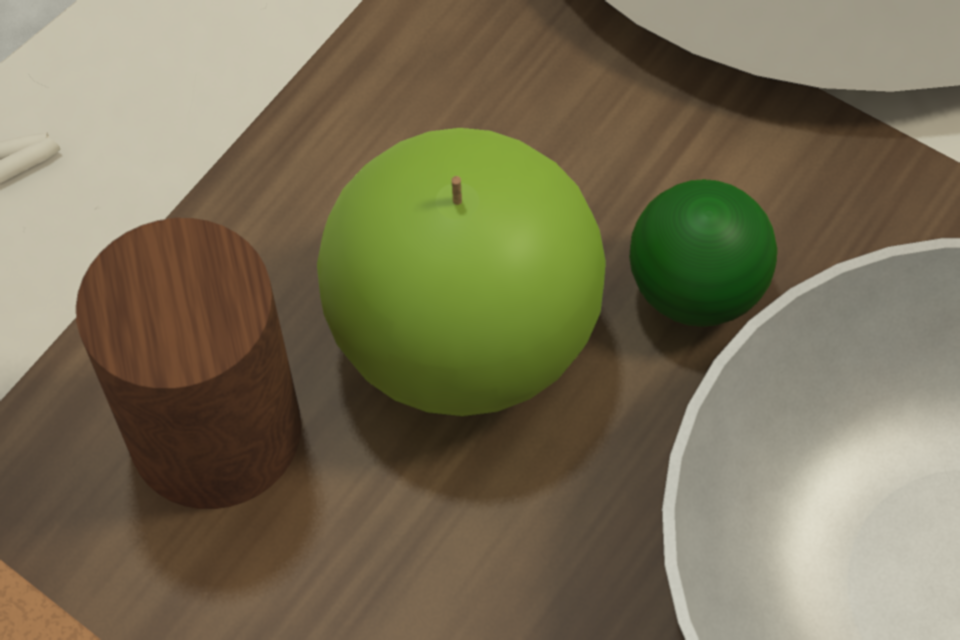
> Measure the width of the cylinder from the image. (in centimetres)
4.8 cm
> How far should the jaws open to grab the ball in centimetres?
4.2 cm
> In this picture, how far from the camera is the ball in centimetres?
54.7 cm
